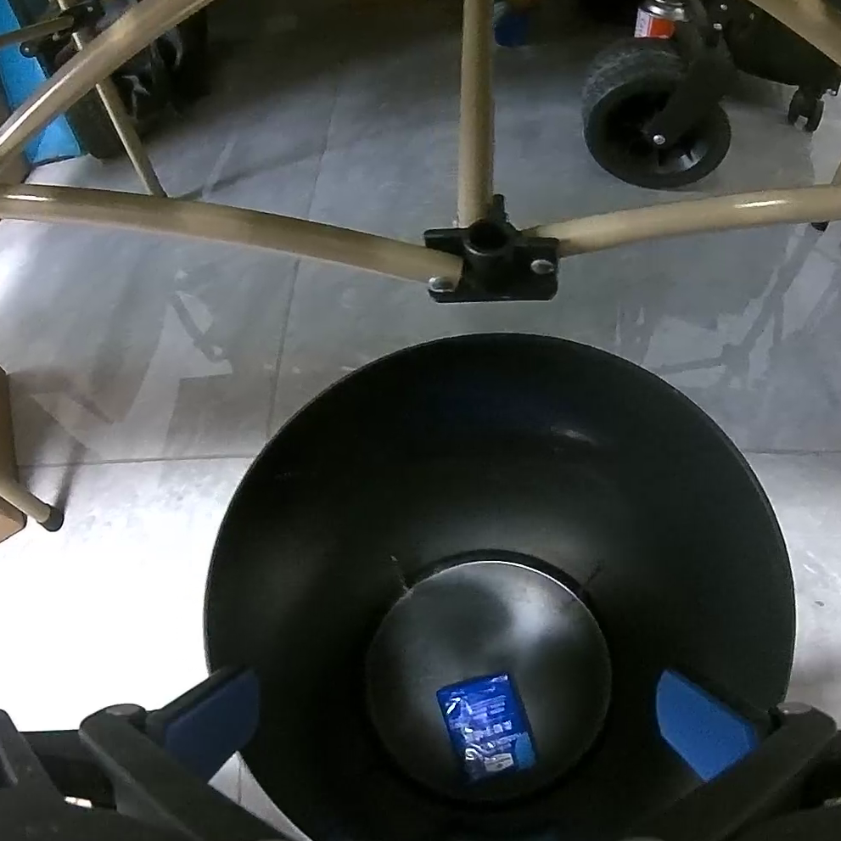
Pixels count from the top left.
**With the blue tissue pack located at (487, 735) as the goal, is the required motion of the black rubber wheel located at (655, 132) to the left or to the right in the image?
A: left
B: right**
A

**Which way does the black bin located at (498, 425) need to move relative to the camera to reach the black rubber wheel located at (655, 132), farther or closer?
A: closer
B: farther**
B

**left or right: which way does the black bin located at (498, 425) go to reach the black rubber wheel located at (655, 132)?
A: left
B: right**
B

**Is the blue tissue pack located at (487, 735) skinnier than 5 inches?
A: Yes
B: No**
A

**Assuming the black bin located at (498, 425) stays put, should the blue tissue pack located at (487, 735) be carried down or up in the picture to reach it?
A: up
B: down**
A

